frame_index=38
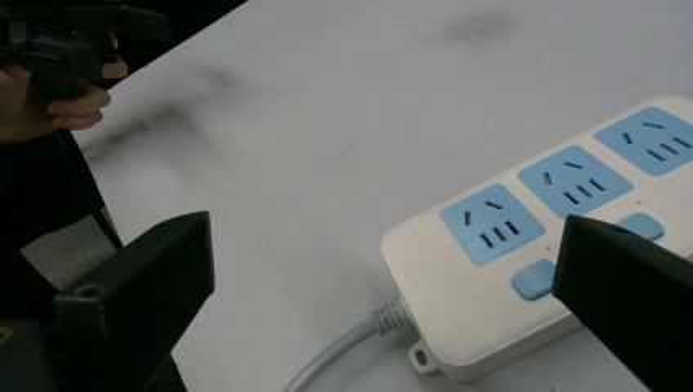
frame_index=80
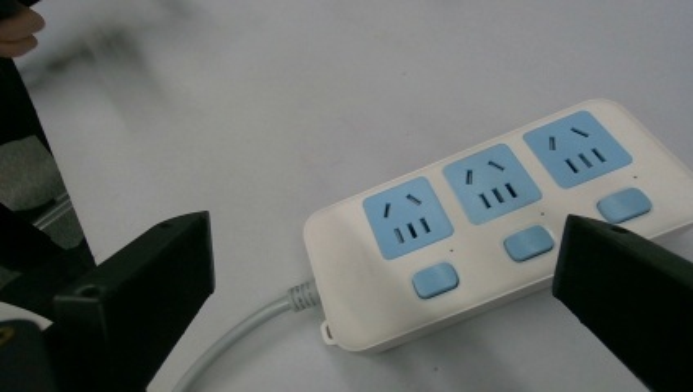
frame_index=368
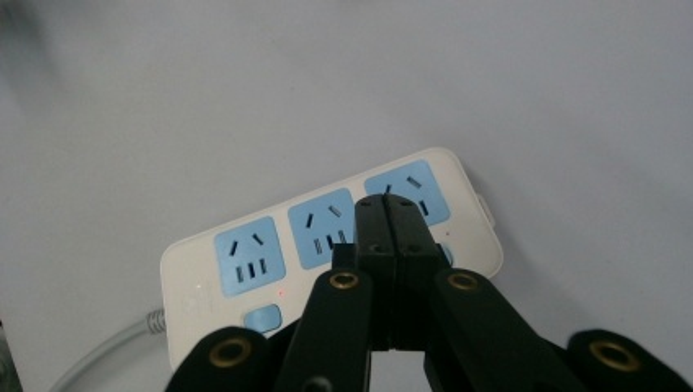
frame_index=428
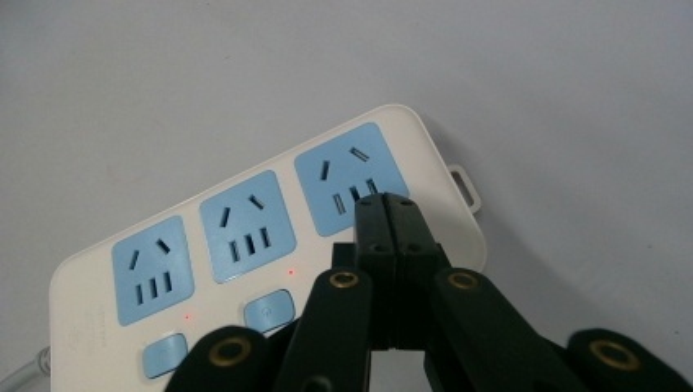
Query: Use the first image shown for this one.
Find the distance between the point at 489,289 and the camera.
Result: The distance between the lens and the point at 489,289 is 14 cm.
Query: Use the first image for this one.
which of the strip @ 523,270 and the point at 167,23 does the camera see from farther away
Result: Of the strip @ 523,270 and the point at 167,23, the more remote from the camera is the point at 167,23.
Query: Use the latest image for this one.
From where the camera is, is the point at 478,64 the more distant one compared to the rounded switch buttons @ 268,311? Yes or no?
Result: Yes
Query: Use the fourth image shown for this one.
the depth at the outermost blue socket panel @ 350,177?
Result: The distance from the camera to the outermost blue socket panel @ 350,177 is 12 cm.
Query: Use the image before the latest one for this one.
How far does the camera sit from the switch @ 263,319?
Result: The estimated depth of the switch @ 263,319 from the camera is 17 cm.
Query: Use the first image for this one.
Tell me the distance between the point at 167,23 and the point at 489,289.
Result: The distance from the point at 167,23 to the point at 489,289 is 35 cm.
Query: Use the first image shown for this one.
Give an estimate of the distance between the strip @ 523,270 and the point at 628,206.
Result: The straight-line distance between the strip @ 523,270 and the point at 628,206 is 5 cm.
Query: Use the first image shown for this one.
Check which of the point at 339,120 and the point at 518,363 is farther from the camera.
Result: Checking the point at 339,120 against the point at 518,363, the farther from the camera turns out to be the point at 339,120.
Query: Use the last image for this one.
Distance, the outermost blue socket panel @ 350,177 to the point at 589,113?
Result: The real-world distance between the outermost blue socket panel @ 350,177 and the point at 589,113 is approximately 10 cm.
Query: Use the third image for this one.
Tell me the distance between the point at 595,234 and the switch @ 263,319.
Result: In the real scene, the point at 595,234 and the switch @ 263,319 are separated by 17 cm, point to point.
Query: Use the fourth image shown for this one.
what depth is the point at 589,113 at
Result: Judging by eye, the point at 589,113 is 14 cm from the camera.
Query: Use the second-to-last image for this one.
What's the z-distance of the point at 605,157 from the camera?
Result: The distance from the camera to the point at 605,157 comes out to 19 cm.
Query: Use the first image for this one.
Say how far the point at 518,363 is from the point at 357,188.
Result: distance from the point at 518,363 to the point at 357,188 is roughly 14 cm
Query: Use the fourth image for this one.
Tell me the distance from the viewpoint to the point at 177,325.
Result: The distance from the camera to the point at 177,325 comes out to 13 cm.
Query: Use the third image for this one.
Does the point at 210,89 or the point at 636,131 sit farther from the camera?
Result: Between the point at 636,131 and the point at 210,89, the one that lies farther from the camera is the point at 210,89.
